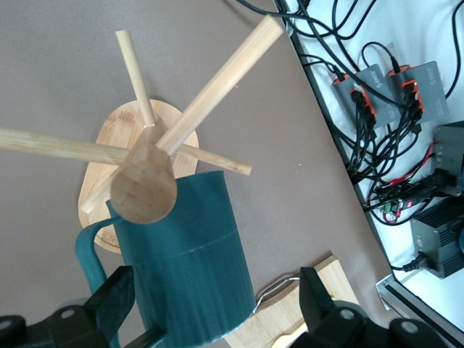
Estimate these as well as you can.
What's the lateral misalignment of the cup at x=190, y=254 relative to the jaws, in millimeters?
Left by 13 millimeters.
